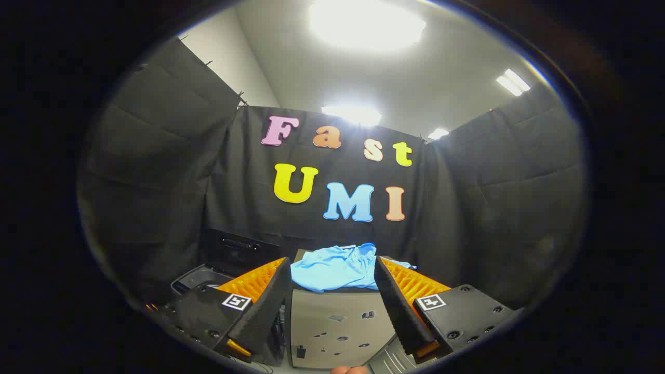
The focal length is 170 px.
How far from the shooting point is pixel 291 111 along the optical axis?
1.33 meters

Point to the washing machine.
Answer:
[200,278]

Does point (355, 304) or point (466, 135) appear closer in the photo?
point (355, 304)

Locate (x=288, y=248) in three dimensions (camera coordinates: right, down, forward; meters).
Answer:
(-0.331, 0.420, 1.070)

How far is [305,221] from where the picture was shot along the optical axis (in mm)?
1154

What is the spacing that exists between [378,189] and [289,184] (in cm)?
66.2

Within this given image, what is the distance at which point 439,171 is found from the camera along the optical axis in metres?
1.16

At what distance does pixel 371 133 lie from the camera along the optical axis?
1.41 meters

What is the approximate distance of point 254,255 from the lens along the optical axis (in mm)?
576

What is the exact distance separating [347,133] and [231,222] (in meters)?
1.21

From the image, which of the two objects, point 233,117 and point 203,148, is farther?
point 233,117

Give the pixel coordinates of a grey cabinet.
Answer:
[337,322]

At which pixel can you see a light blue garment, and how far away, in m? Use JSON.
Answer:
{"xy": [335, 267], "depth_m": 0.422}

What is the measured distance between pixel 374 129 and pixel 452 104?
2007mm

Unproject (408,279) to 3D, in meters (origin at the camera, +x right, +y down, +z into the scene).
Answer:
(0.051, 0.070, 0.101)

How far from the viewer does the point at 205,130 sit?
2.761 ft

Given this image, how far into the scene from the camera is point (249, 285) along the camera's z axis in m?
0.09

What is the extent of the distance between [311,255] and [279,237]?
0.70 meters

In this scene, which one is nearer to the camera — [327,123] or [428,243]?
[428,243]

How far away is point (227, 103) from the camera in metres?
1.02
